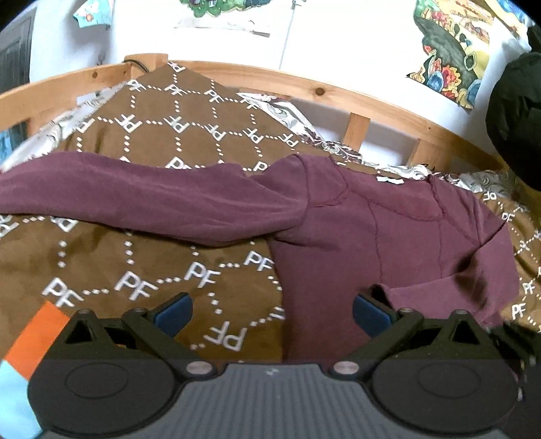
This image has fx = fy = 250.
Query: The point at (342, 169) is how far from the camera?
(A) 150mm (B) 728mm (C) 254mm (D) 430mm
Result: D
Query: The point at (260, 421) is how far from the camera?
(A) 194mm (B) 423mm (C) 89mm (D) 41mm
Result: D
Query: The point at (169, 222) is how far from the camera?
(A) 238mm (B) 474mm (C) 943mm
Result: A
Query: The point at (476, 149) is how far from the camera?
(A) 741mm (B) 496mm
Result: B
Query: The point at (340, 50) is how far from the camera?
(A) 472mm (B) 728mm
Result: A
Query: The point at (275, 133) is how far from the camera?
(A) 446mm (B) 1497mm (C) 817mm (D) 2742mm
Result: A
